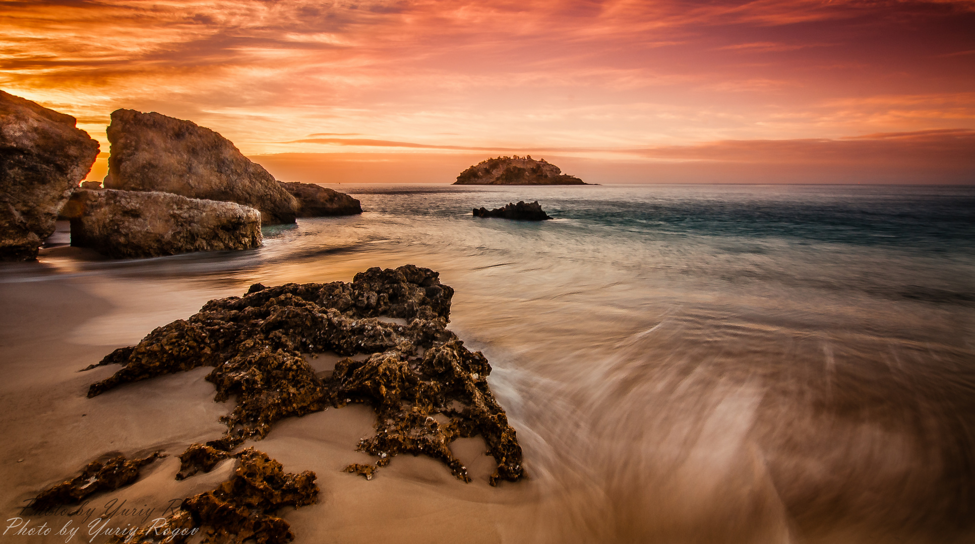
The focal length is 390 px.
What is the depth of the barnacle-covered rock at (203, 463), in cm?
203.3
